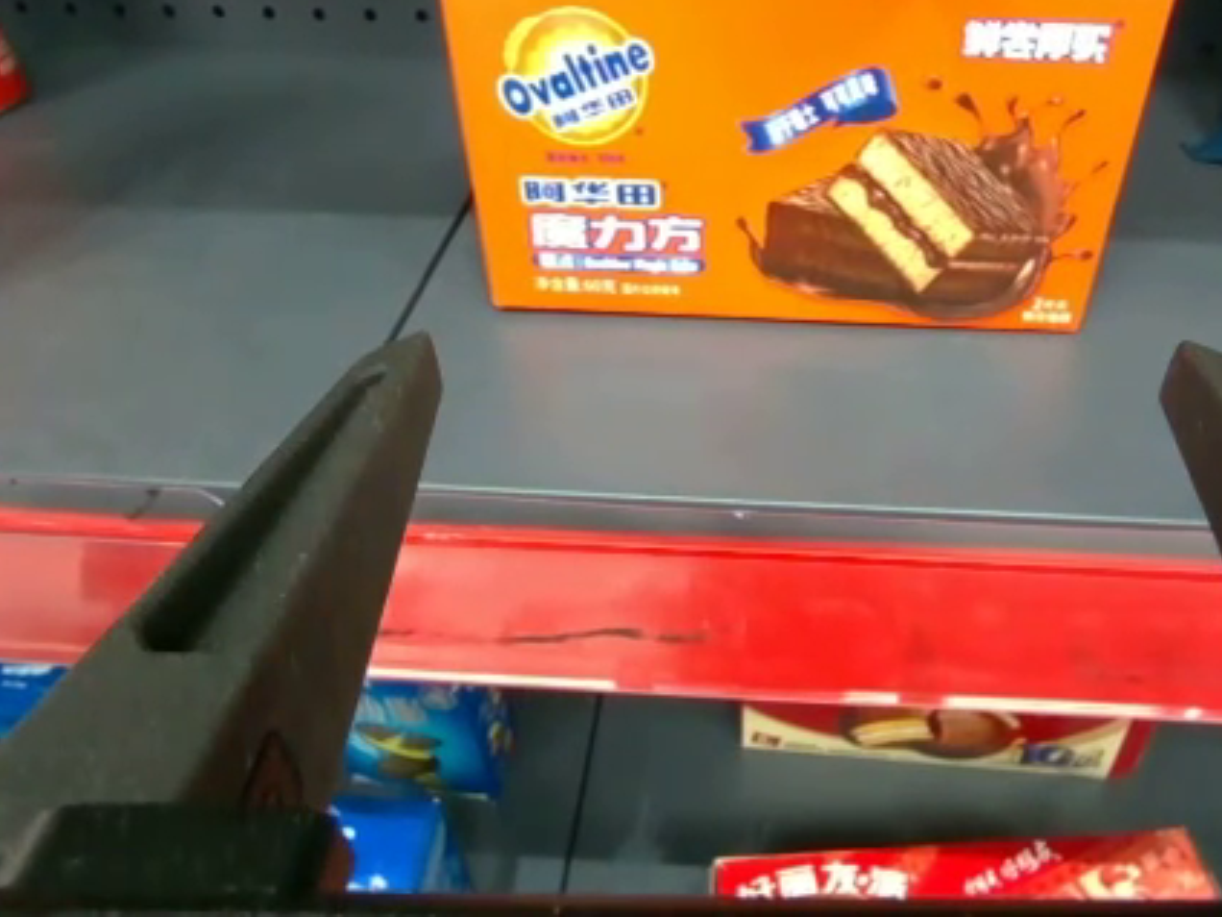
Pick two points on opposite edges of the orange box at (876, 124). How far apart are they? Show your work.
Actual size ≈ 16.6 cm
Endpoints: (459, 108), (1133, 135)
Apparent size = √((1133 - 459)² + (135 - 108)²) = 675 px
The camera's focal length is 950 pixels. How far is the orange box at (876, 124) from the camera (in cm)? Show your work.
Distance from the camera = focal length × actual size / apparent size = 950 × 16.6 / 675 = 23.4 cm
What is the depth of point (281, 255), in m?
0.300
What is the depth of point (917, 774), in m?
0.592
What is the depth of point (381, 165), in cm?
34.8
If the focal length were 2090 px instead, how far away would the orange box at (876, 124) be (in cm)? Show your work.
Distance from the camera = focal length × actual size / apparent size = 2090 × 16.6 / 675 = 51.4 cm
